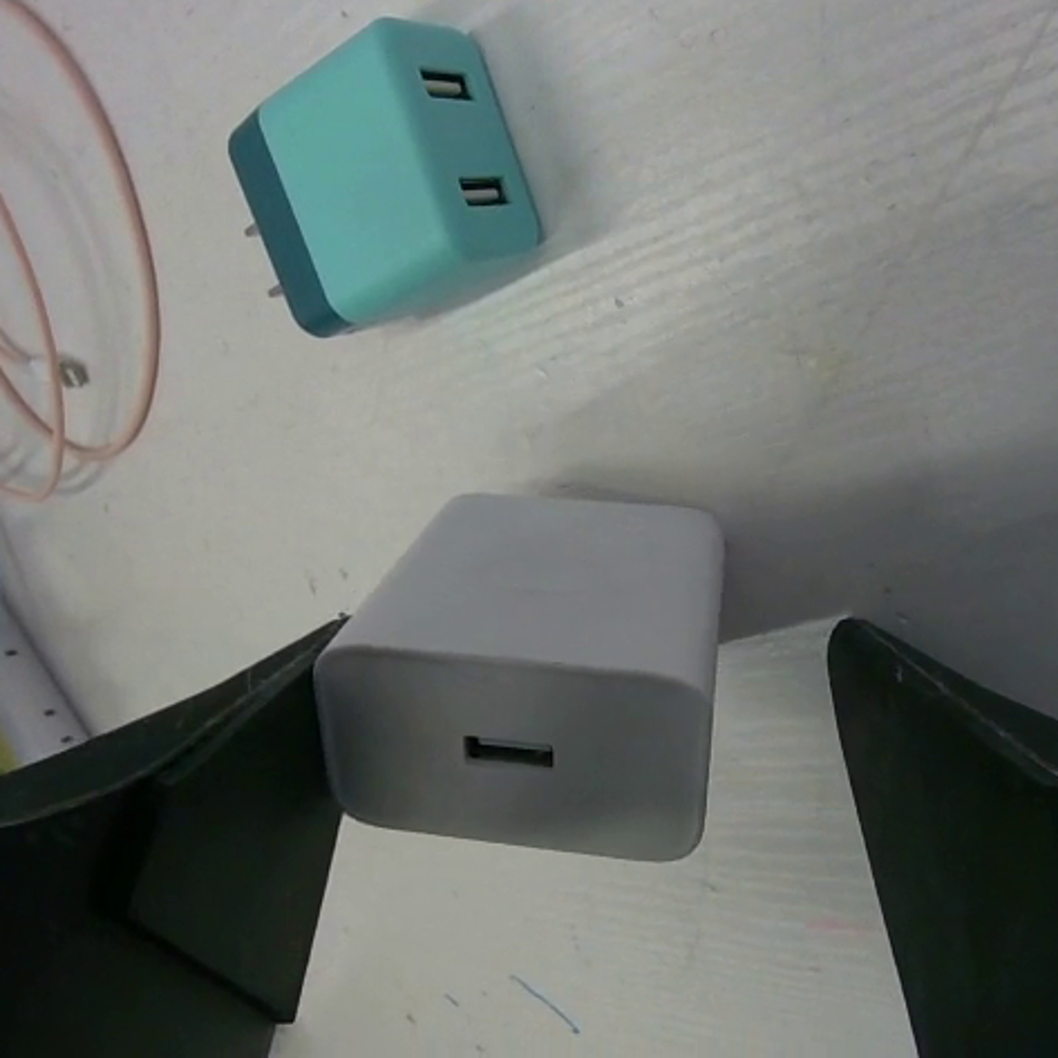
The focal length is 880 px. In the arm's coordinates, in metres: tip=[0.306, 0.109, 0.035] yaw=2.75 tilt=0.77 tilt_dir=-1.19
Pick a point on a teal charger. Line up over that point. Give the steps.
Teal charger: pixel (376, 168)
Spot straight below the gripper: (598, 641)
Offset right in the picture ≈ -0.040 m
Offset up in the picture ≈ 0.076 m
Picture right, in the arm's axes = (cos(yaw), sin(yaw)) = (cos(2.75), sin(2.75)) = (-0.924, 0.382)
Picture up, in the arm's axes = (-sin(yaw), cos(yaw)) = (-0.382, -0.924)
Move = offset right × picture right + offset up × picture up = -0.040 × (-0.924, 0.382) + 0.076 × (-0.382, -0.924) = (0.008, -0.086) m
New position = tip + move = (0.306, 0.109) + (0.008, -0.086) = (0.314, 0.023) m
Length of the move = √(0.008² + (-0.086)²) = 0.086 m
Lined up before moving (within 0.02 m)? 0.086 ≥ 0.02, so no
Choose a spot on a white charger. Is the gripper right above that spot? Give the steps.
White charger: pixel (515, 690)
Spot straight below the gripper: (598, 641)
Offset right in the picture ≈ 0.013 m, after correcting for the viewing angle (in raw pixels, the point is left of the landing spot)
Offset up in the picture ≈ 0.013 m, after correcting for the viewing angle (in raw pixels, the point is below the landing spot)
Picture right, in the arm's axes = (cos(yaw), sin(yaw)) = (cos(2.75), sin(2.75)) = (-0.924, 0.382)
Picture up, in the arm's axes = (-sin(yaw), cos(yaw)) = (-0.382, -0.924)
Move = offset right × picture right + offset up × picture up = 0.013 × (-0.924, 0.382) + 0.013 × (-0.382, -0.924) = (-0.017, -0.007) m
New position = tip + move = (0.306, 0.109) + (-0.017, -0.007) = (0.289, 0.102) m
Length of the move = √((-0.017)² + (-0.007)²) = 0.018 m
Lined up (within 0.02 m)? 0.018 < 0.02, so yes
